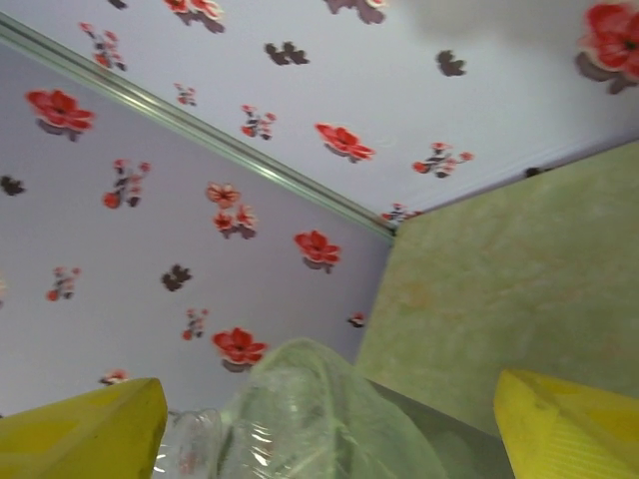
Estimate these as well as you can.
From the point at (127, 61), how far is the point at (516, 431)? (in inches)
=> approximately 32.6 in
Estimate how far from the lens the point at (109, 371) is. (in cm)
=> approximately 69.8 cm
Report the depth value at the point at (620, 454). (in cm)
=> approximately 5.6 cm
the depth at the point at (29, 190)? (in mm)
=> approximately 698 mm
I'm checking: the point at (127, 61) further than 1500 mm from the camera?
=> no
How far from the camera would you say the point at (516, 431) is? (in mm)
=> approximately 84 mm
